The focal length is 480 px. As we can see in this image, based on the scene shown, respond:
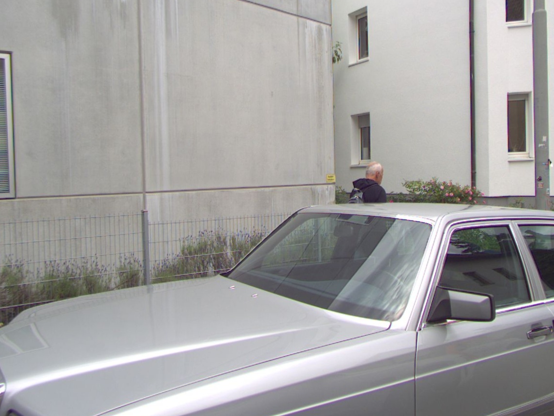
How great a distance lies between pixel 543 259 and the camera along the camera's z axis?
3450 millimetres

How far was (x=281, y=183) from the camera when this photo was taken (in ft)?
27.4

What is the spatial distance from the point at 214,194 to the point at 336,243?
3.86m

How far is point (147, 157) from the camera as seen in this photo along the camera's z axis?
254 inches

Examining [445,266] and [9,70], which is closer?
[445,266]

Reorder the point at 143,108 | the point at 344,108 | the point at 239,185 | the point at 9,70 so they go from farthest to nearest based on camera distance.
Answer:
1. the point at 344,108
2. the point at 239,185
3. the point at 143,108
4. the point at 9,70

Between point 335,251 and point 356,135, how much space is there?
1249 centimetres

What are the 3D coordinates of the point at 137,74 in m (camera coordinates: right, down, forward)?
(-1.90, -1.74, 6.30)

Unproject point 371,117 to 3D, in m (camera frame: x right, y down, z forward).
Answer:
(2.88, -2.67, 14.63)

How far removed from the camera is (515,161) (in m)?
12.1

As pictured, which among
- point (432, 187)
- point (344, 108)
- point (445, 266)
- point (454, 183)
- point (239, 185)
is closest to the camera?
point (445, 266)

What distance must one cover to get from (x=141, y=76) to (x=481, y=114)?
863 cm

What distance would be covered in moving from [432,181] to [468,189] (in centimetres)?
177

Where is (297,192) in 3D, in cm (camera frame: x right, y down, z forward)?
(36, -28, 858)

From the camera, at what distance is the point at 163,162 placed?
663cm

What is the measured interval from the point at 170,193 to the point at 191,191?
368mm

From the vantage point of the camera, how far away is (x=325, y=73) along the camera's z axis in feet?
29.7

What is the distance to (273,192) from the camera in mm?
8154

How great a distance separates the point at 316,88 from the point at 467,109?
5.02 metres

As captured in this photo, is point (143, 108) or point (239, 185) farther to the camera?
point (239, 185)

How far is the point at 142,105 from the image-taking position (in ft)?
20.9

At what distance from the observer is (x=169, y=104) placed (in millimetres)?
6629

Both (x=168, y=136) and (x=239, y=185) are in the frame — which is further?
(x=239, y=185)
